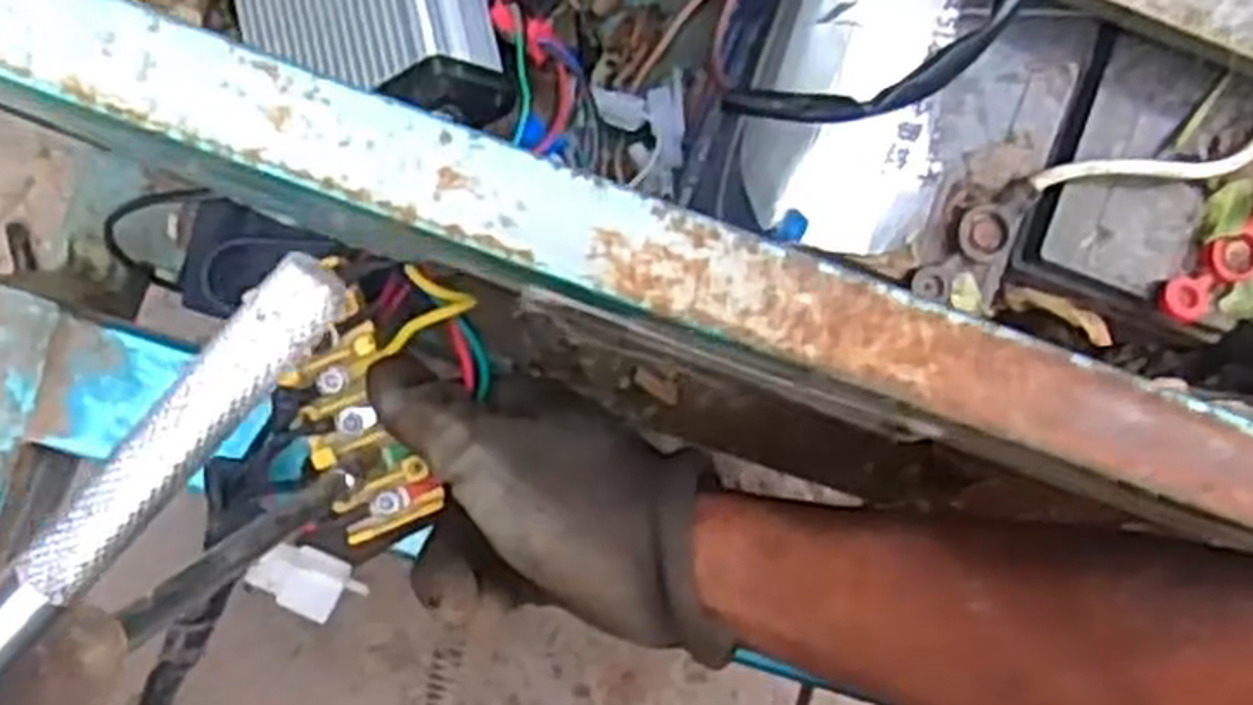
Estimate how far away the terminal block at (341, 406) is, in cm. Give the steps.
Edges: (348, 286), (368, 551)
Real size ≈ 9.1 cm
Size in pixels = √((368 - 348)² + (551 - 286)²) = 266 px
Focal length ≈ 1270 px
Distance = focal length · real size / size in pixels = 1270 · 9.1 / 266 = 43.4 cm
